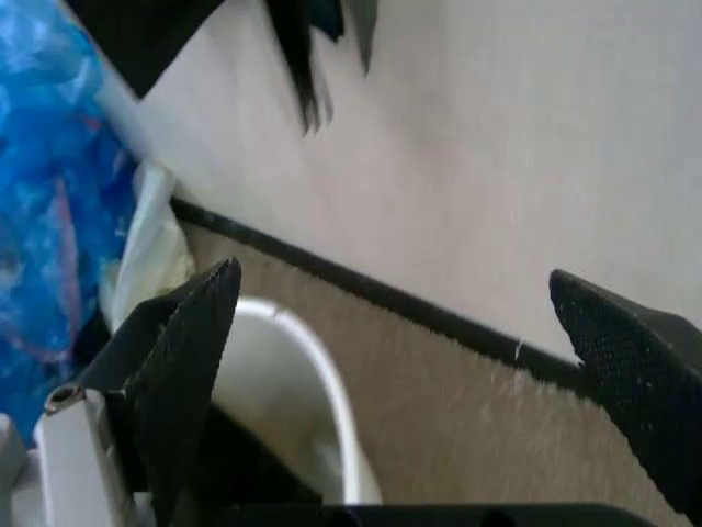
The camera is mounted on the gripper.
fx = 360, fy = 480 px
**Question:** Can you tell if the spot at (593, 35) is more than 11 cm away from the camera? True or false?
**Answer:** True.

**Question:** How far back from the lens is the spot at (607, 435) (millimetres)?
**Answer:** 438 mm.

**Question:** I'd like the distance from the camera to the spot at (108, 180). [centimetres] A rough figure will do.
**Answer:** 65 cm.

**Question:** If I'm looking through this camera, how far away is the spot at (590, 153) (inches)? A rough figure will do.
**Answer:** 10 in.

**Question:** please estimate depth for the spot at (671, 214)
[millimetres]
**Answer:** 258 mm.

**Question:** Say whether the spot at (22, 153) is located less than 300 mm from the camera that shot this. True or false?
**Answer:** False.

